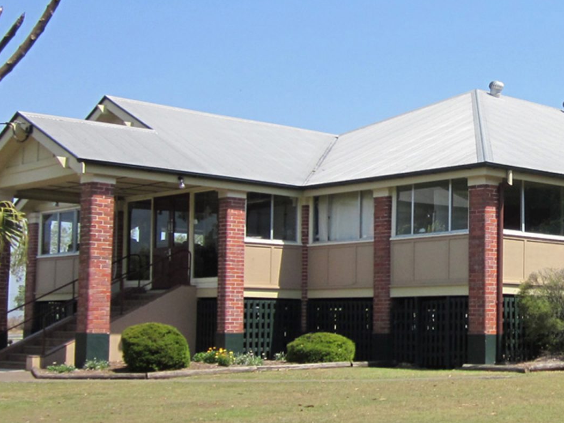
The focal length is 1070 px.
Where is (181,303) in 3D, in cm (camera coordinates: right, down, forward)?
(-233, 214, 2488)

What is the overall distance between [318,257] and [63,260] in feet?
26.3

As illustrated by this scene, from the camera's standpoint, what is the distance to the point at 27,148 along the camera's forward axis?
970 inches

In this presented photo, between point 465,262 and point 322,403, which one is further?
point 465,262

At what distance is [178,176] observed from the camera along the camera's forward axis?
23.3 m

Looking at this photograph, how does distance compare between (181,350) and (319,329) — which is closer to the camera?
(181,350)

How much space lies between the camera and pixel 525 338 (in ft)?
71.0

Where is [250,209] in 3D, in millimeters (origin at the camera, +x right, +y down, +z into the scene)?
(-734, -50, 25039)

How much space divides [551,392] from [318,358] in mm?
7999

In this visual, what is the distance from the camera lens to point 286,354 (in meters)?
23.8

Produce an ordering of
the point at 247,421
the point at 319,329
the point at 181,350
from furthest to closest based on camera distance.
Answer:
1. the point at 319,329
2. the point at 181,350
3. the point at 247,421

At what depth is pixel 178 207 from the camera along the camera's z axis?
26.3 metres

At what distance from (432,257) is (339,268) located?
9.73 feet

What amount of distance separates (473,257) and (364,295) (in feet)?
11.7

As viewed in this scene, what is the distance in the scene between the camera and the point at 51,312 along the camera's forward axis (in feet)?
92.3

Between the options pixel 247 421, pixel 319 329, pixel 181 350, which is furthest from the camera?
pixel 319 329

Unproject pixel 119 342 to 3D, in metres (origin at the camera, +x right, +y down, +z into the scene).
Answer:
(-3.55, 2.86, 23.44)

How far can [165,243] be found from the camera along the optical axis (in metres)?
26.6

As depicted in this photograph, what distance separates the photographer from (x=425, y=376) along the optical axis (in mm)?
19675

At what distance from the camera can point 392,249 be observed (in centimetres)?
2354

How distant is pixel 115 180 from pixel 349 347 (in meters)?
6.19

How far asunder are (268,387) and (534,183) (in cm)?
818
